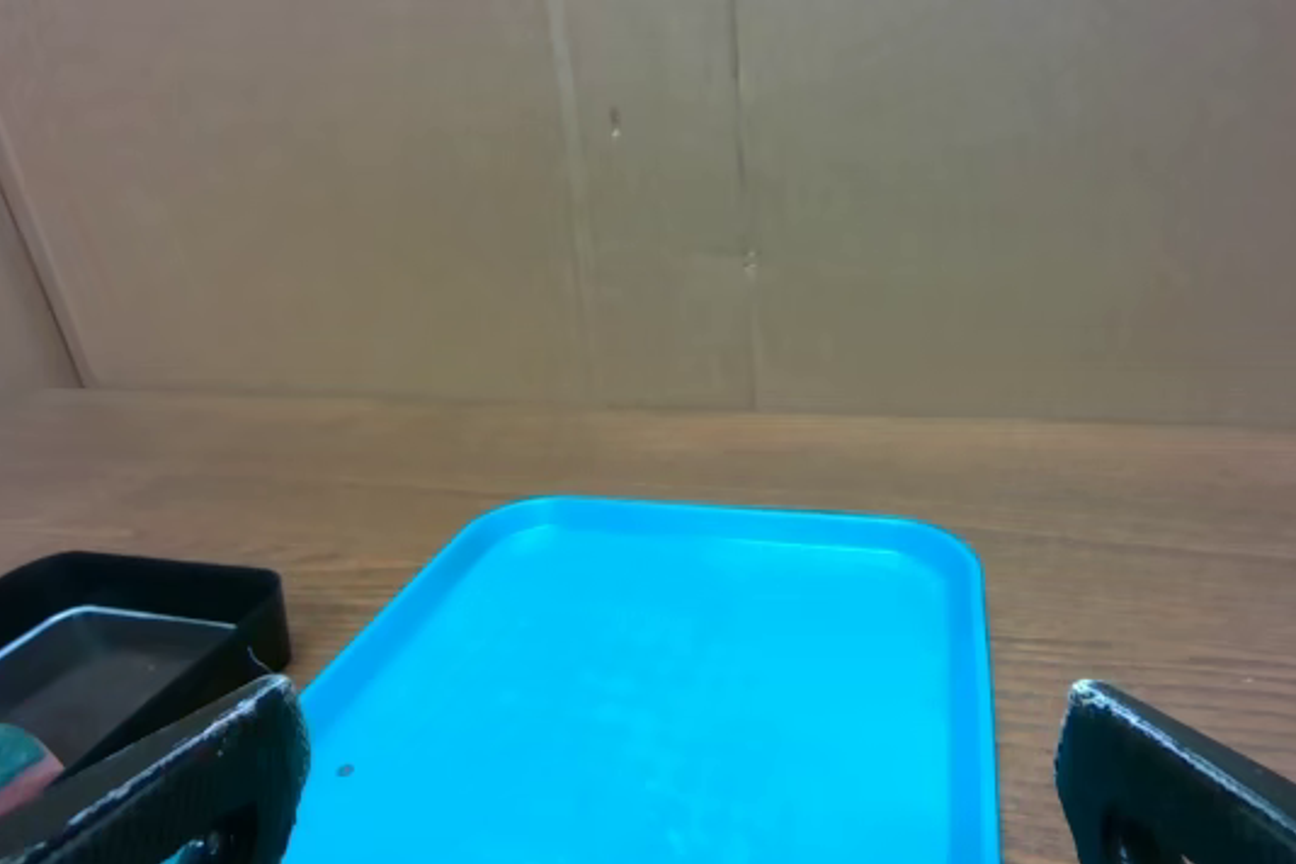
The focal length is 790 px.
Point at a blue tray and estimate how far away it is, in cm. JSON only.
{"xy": [666, 688], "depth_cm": 36.2}
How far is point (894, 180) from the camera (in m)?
0.549
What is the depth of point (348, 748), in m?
0.351
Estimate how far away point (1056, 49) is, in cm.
48.8
